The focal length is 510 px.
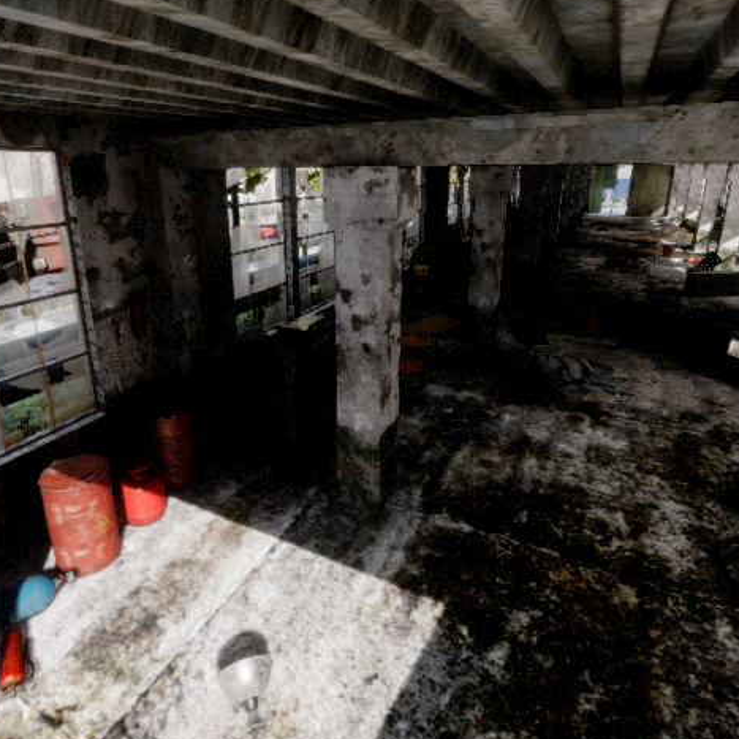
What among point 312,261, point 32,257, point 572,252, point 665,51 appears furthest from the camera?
point 572,252

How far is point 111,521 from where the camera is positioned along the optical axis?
5.26m

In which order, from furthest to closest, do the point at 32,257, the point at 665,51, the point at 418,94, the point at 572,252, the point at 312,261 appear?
the point at 572,252 > the point at 32,257 > the point at 312,261 > the point at 418,94 > the point at 665,51

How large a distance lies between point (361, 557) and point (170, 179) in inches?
198

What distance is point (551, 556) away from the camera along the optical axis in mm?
5696

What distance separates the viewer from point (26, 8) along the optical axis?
1.66m

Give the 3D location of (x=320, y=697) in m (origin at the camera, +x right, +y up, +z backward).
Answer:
(-0.40, -2.51, -4.20)

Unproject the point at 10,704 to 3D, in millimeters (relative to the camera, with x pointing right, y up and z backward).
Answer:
(-2782, -2558, -3995)

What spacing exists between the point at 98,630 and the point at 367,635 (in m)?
2.40

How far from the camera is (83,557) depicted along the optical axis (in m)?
5.09

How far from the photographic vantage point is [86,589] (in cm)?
503

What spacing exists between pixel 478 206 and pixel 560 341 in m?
3.94

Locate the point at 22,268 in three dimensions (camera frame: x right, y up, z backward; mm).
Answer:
(-13831, 4058, -18882)

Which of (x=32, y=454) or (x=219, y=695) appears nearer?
(x=219, y=695)

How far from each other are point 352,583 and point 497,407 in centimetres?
457

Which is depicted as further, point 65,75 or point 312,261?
point 312,261

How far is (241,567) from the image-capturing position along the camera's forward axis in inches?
212

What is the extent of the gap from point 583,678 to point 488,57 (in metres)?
4.82

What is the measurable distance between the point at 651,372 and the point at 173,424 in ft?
29.6

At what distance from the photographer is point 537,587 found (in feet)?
17.4

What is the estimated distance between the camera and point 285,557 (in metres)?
5.52

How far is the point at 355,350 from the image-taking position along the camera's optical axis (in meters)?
5.58

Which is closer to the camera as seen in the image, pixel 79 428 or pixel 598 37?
pixel 598 37
